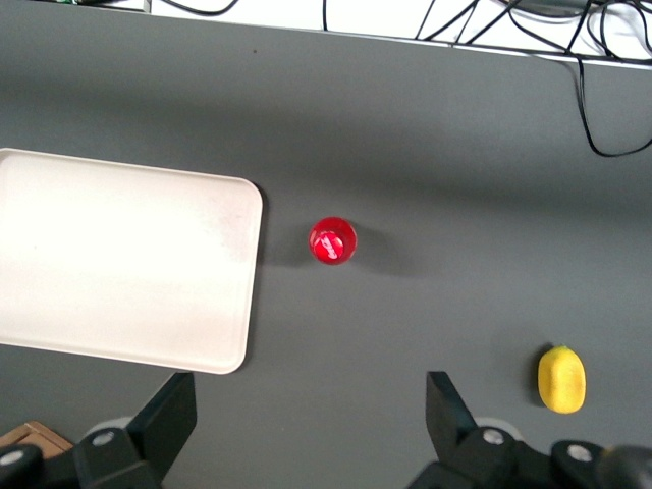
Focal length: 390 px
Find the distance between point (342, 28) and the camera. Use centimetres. 51.5 centimetres.
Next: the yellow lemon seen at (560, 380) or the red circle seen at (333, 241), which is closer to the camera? The red circle.
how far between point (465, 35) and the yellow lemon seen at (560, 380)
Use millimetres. 462 millimetres.
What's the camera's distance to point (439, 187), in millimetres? 523 millimetres.
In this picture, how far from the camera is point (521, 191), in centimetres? 52.2 centimetres.
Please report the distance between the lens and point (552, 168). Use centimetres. 51.9 centimetres.
